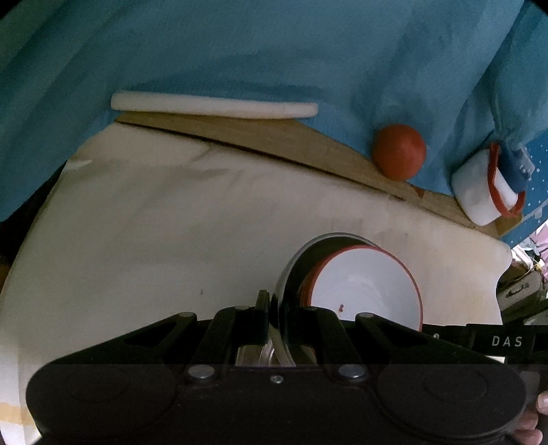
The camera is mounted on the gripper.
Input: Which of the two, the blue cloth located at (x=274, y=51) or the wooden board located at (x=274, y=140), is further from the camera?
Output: wooden board
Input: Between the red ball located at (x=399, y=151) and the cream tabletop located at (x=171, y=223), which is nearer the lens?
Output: cream tabletop
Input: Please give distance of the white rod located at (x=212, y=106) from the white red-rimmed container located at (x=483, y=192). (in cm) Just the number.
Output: 40.1
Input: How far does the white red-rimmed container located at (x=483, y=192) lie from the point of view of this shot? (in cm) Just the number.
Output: 30.4
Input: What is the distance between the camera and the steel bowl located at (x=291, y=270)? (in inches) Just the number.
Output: 6.5
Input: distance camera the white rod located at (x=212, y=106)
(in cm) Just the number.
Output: 23.2
